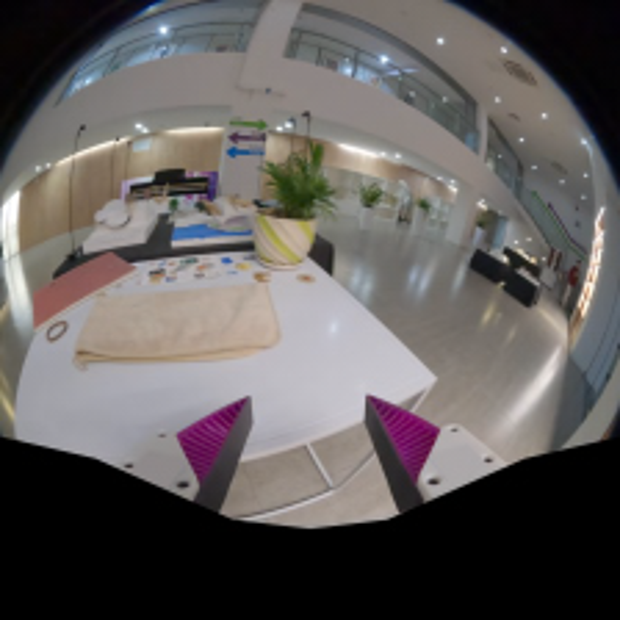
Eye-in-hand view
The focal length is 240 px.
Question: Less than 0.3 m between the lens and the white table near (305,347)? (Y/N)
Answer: N

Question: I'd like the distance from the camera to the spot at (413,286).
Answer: 2.83 m

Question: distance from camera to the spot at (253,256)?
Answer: 0.72 m

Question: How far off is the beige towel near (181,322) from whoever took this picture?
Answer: 0.37 m

